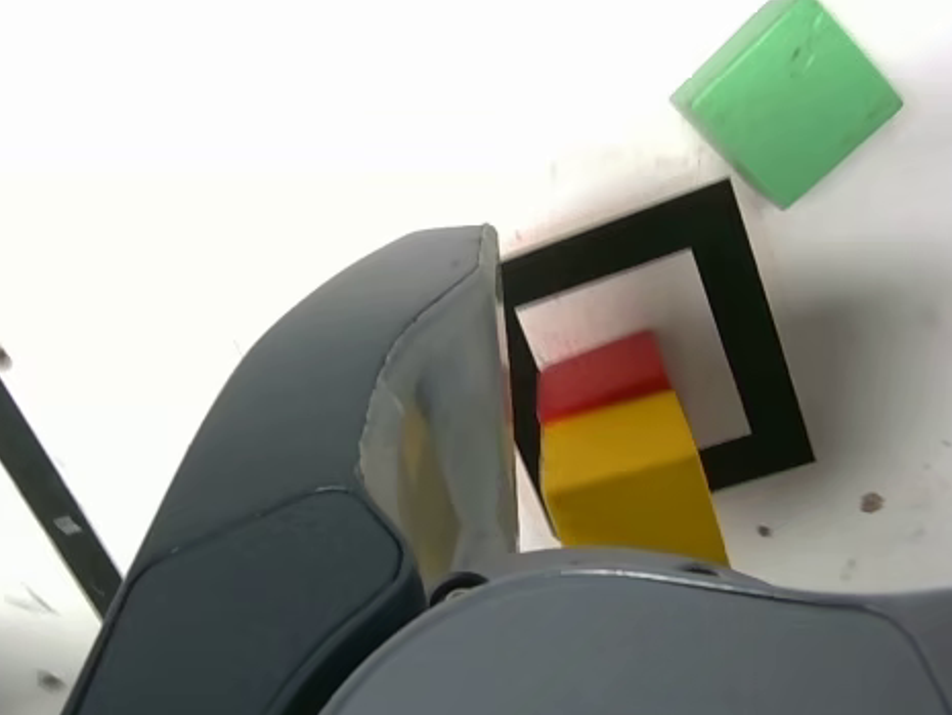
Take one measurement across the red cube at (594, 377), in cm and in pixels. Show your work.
Actual size ≈ 4.1 cm
Opposite edges: (538, 393), (662, 358)
Size in the image = sqrt((662 - 538)^2 + (393 - 358)^2) = 129 px
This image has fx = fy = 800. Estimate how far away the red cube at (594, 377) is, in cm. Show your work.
Distance = focal length * actual size / size in the image = 800 * 4.1 / 129 = 25.4 cm
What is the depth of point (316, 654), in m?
0.06
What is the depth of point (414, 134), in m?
0.26
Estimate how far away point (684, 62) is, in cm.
24.3
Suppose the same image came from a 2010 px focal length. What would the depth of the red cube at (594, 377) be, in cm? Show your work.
Distance = focal length * actual size / size in the image = 2010 * 4.1 / 129 = 63.9 cm
